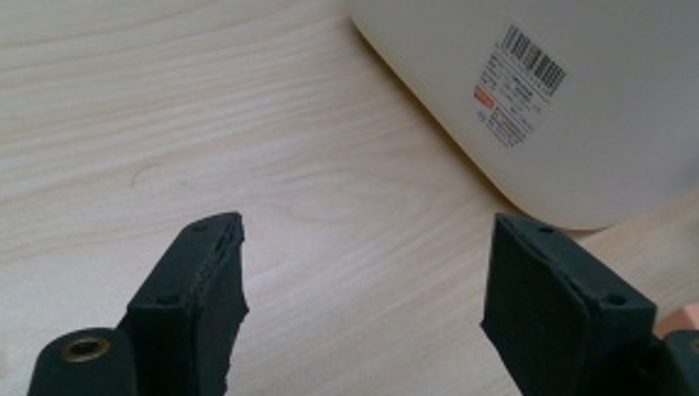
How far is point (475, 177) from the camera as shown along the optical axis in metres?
0.218

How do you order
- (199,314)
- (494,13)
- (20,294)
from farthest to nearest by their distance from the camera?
(494,13) > (20,294) > (199,314)

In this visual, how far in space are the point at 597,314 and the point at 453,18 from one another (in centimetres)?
14.2

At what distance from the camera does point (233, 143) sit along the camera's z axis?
0.672 feet

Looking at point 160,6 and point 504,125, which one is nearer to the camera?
point 504,125

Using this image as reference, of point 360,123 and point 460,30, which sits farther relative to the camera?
point 360,123

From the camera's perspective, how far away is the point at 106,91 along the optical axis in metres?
0.209

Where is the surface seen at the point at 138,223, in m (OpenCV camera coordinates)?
(-0.071, 0.009, 0.174)

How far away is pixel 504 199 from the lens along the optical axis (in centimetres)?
21.4

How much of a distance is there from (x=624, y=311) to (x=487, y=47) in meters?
0.127

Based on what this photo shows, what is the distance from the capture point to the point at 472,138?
0.202m

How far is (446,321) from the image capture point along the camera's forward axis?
174 mm

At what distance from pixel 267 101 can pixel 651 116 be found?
0.454 feet

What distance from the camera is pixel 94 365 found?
63 mm

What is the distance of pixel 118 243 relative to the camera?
168mm

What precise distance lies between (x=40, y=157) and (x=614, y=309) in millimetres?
186

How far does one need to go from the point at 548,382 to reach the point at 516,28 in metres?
0.120

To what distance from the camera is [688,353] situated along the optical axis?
68mm

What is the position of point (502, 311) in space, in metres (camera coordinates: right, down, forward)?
(0.028, 0.021, 0.099)

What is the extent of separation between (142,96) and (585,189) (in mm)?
168

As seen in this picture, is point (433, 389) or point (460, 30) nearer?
point (433, 389)

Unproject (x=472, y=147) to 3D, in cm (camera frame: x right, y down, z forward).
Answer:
(4.6, -1.9, 20.5)

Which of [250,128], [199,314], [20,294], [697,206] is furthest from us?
[697,206]
